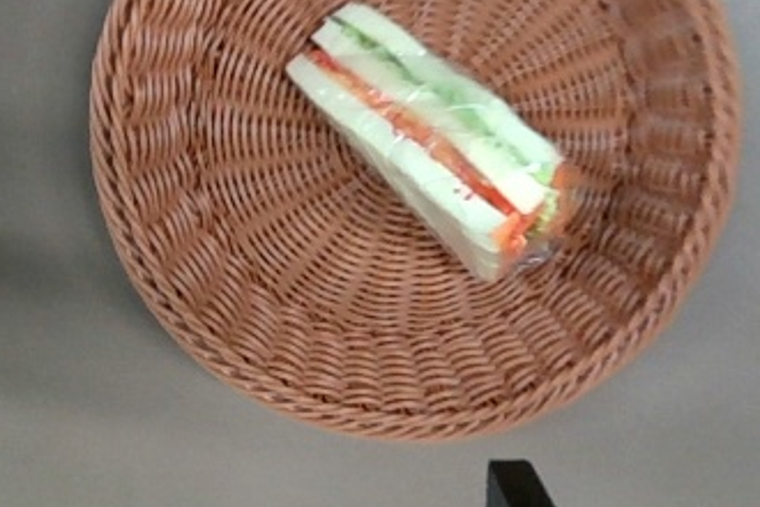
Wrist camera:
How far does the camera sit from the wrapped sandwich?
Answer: approx. 0.338 meters
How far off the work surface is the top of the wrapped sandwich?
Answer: approx. 0.130 meters
